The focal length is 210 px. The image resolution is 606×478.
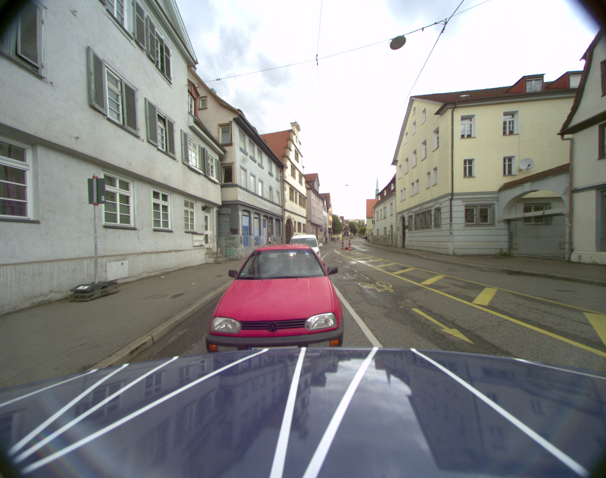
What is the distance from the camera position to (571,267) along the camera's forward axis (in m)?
8.52

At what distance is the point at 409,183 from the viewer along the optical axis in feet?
58.3

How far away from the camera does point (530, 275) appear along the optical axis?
768 cm

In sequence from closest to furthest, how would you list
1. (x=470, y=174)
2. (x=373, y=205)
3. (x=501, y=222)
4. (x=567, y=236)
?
(x=567, y=236), (x=501, y=222), (x=470, y=174), (x=373, y=205)

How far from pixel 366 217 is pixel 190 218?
26200 mm

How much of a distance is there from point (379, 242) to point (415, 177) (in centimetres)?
1148

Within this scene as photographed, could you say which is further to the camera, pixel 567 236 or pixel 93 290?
pixel 567 236

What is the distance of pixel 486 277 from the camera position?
7461 mm

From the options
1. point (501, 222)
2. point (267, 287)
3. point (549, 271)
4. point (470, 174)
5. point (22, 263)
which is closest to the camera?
point (267, 287)

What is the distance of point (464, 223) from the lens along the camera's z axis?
16.3 metres

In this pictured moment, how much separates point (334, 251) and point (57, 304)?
15.5 meters

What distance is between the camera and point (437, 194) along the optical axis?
16487mm

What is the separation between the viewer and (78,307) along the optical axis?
482cm

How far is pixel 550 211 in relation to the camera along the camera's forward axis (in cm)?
1046

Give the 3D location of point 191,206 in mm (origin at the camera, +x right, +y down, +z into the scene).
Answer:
(-5900, -1830, 11117)

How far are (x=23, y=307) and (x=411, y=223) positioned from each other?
2010 cm

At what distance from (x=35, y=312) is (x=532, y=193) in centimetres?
1930

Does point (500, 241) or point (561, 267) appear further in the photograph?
point (500, 241)

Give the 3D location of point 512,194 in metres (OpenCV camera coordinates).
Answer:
(12.04, -2.70, 12.29)

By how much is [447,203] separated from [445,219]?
121cm

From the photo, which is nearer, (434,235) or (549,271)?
(549,271)

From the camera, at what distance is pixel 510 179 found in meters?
12.5

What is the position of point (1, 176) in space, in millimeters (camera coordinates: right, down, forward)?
(-6284, -1346, 4425)
